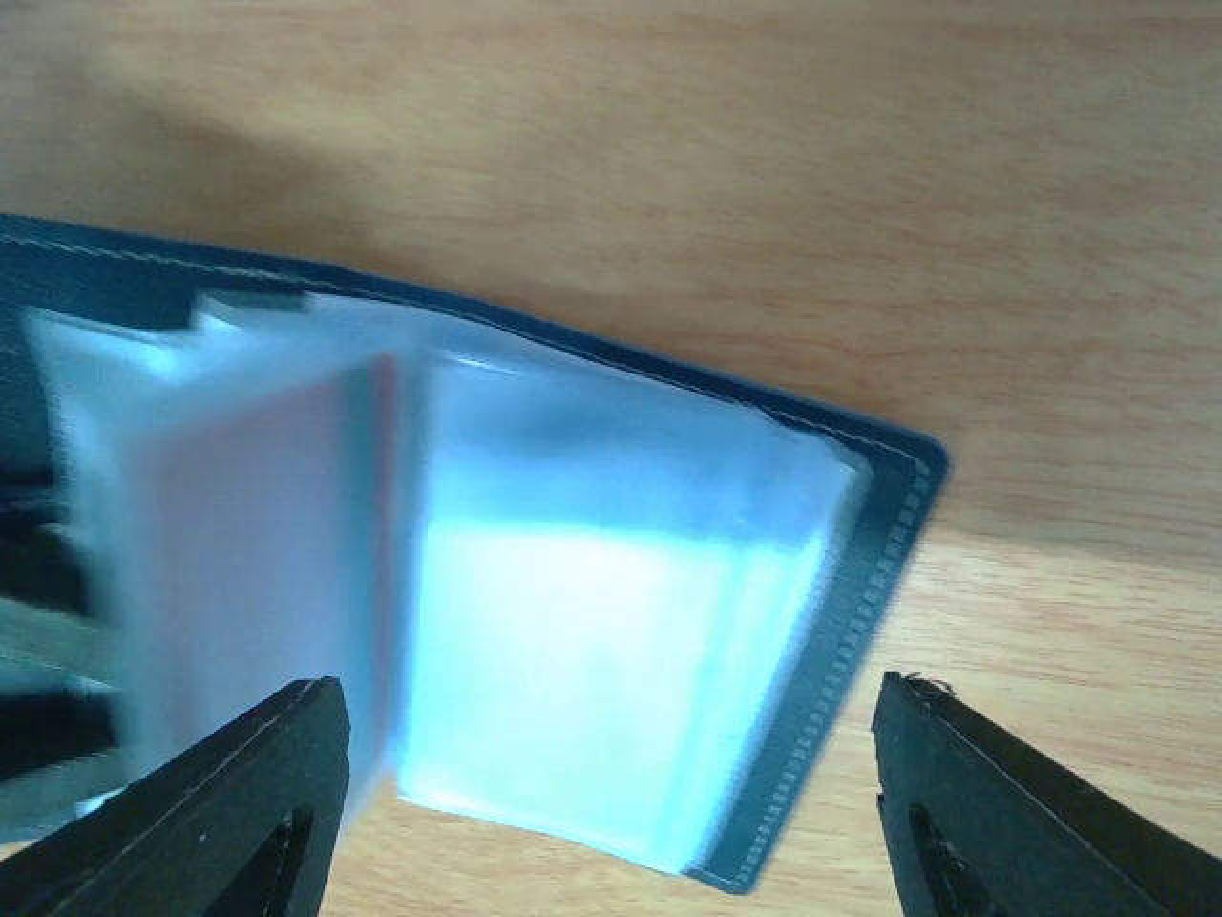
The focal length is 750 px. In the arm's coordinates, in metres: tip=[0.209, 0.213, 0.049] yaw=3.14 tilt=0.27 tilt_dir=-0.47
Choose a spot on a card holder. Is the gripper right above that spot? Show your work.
Card holder: at (715, 826)
Going straight down, the gripper lands at: (658, 592)
Error right in the picture: about 0.012 m
Error up in the picture: about -0.053 m
Picture right, in the arm's axes = (cos(yaw), sin(yaw)) = (cos(3.14), sin(3.14)) = (-1.000, 0.002)
Picture up, in the arm's axes = (-sin(yaw), cos(yaw)) = (-0.002, -1.000)
Move = error right * picture right + error up * picture up = 0.012 * (-1.000, 0.002) + (-0.053) * (-0.002, -1.000) = (-0.012, 0.053) m
Target = tip + move = (0.209, 0.213) + (-0.012, 0.053) = (0.197, 0.266) m
Length of the move = sqrt((-0.012)^2 + 0.053^2) = 0.054 m
Lined up (within 0.02 m)? 0.054 >= 0.02, so no
